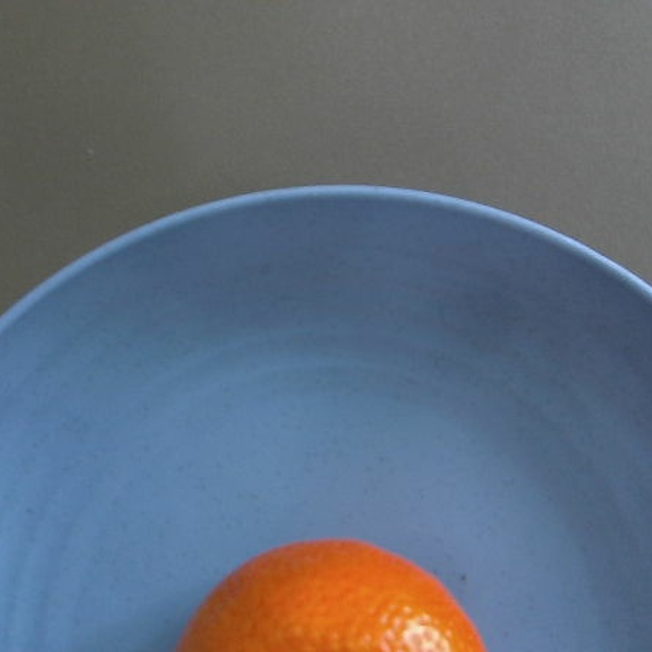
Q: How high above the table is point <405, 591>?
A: roughly 4.4 cm
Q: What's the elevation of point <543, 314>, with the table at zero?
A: roughly 1.6 cm
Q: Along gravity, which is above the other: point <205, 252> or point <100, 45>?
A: point <205, 252>
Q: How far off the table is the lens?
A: roughly 18.5 cm
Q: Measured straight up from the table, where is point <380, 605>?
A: roughly 4.9 cm
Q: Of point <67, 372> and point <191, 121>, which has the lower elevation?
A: point <191, 121>
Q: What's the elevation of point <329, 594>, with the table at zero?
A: roughly 5.0 cm
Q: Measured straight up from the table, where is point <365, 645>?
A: roughly 5.5 cm
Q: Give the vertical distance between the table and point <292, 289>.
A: roughly 1.6 cm
